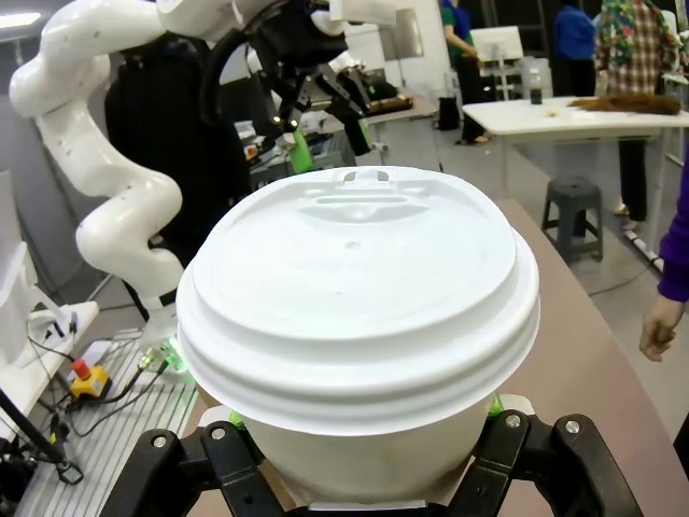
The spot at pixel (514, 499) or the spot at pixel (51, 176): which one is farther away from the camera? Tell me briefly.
My answer is the spot at pixel (51, 176).
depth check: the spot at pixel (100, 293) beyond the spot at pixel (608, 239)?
yes
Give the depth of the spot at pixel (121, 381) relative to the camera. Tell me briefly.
Looks like 2.6 feet.
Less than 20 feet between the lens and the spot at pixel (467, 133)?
yes
